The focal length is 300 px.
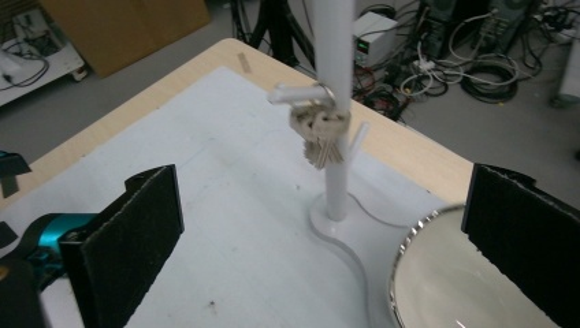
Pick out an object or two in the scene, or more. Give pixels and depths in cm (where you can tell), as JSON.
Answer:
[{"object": "white stand", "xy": [333, 164]}, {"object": "keys", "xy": [319, 134], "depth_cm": 19.0}, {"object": "egg-shaped bowl", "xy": [438, 287], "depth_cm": 26.4}]

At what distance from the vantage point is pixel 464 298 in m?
0.258

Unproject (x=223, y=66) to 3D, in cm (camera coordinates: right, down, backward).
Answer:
(-11.7, -17.3, -52.7)

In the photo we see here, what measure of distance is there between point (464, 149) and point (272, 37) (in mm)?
966

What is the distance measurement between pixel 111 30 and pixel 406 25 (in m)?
1.638

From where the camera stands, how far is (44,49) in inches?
70.27

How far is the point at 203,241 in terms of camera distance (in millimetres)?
339

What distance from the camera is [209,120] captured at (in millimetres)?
451

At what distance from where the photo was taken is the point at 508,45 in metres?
1.350

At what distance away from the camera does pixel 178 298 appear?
1.001 feet

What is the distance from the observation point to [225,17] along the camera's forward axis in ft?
6.585

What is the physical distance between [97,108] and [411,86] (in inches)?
63.72

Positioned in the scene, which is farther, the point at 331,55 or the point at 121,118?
the point at 121,118

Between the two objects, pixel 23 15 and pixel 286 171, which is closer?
pixel 286 171

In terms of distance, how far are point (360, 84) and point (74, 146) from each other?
121.3 cm

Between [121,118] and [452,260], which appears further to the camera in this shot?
[121,118]

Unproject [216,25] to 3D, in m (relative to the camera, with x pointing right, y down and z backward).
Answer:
(-0.482, -0.916, -1.958)

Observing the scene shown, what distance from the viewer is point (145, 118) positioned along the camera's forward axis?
0.474m
